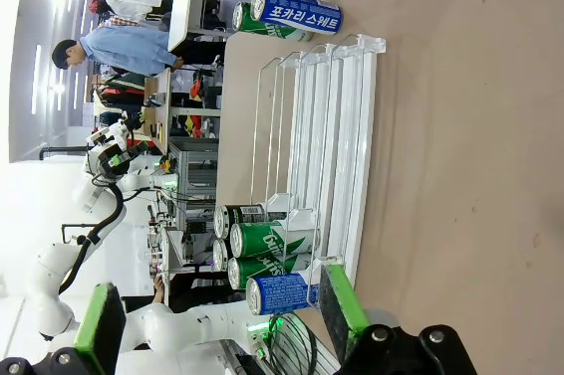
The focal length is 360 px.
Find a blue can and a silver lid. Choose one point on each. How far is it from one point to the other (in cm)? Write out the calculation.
Blue can: pixel (279, 293), depth ≈ 46.1 cm
Silver lid: pixel (252, 292), depth ≈ 47.6 cm
Difference in the image plane ≈ 3.5 cm
Depth difference = 47.6 - 46.1 = 1.5 cm
Distance = sqrt(difference in the image plane^2 + depth difference^2) = sqrt(3.5^2 + 1.5^2) = 3.8 cm
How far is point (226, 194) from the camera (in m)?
1.04
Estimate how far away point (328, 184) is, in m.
0.54
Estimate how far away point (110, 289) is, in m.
0.14
